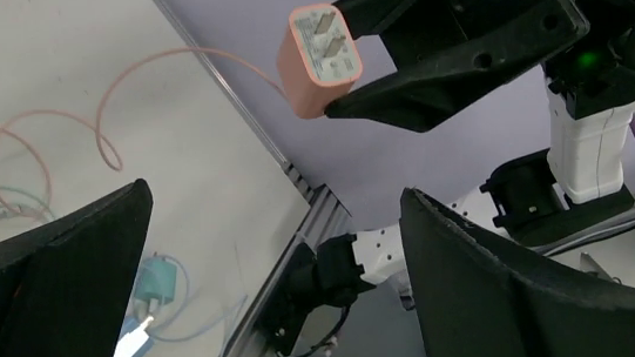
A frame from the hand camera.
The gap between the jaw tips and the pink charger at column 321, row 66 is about 85 mm.
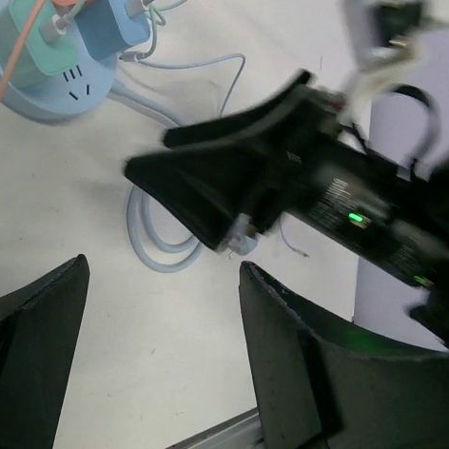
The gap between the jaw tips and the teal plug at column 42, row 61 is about 142 mm.
